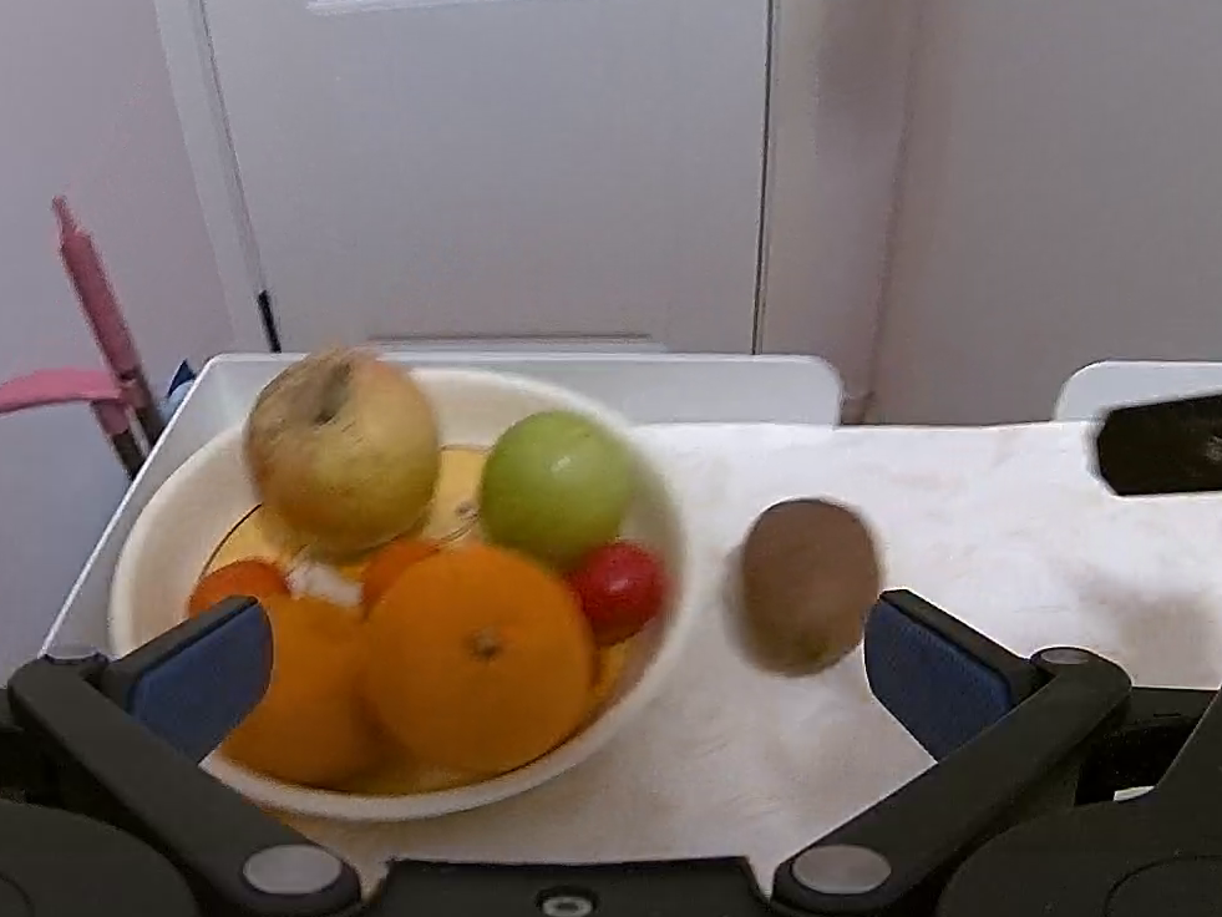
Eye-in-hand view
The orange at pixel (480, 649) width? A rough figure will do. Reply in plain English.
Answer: To grasp the orange at pixel (480, 649), the gripper must open about 6 centimetres.
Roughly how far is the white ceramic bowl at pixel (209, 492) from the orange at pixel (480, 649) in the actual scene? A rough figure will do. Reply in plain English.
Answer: Measured in 3D, the distance from the white ceramic bowl at pixel (209, 492) to the orange at pixel (480, 649) is 17 centimetres.
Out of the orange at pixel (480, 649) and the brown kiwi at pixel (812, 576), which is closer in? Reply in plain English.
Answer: Comparing how far the orange at pixel (480, 649) and the brown kiwi at pixel (812, 576) are from the camera, the nearer is the orange.
